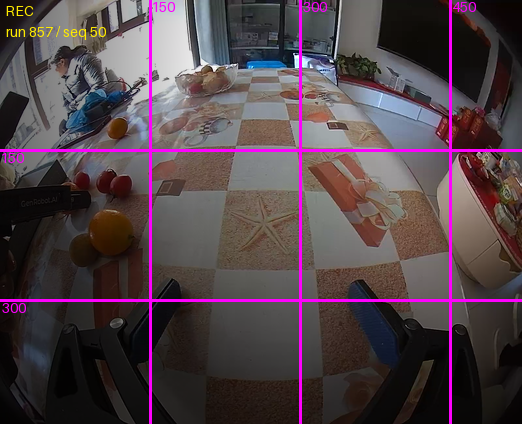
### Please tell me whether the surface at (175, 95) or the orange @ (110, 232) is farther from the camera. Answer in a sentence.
The surface at (175, 95) is further.

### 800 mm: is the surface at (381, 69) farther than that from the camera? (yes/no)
Yes

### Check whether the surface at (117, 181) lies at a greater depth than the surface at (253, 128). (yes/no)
No

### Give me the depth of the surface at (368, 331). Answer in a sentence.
The surface at (368, 331) sits about 78 mm away.

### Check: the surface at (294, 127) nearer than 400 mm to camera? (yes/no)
Yes

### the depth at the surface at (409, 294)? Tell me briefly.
Roughly 100 mm.

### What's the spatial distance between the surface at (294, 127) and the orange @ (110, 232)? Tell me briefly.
About 214 mm.

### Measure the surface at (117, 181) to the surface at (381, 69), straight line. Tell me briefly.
2332 mm

